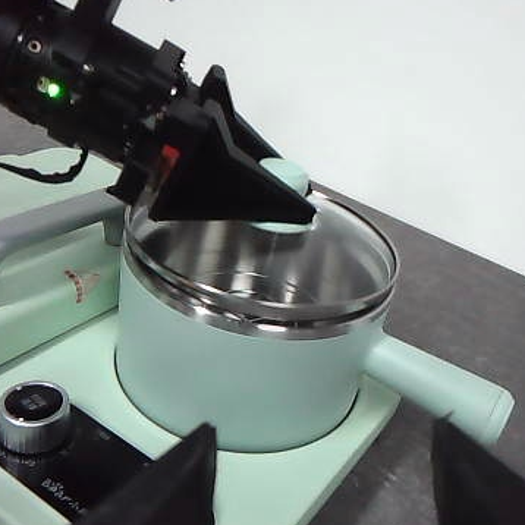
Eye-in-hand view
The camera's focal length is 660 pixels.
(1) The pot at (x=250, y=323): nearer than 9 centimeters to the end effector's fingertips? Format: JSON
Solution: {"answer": false}
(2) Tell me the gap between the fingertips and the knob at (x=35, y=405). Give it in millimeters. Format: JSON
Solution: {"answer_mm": 250}
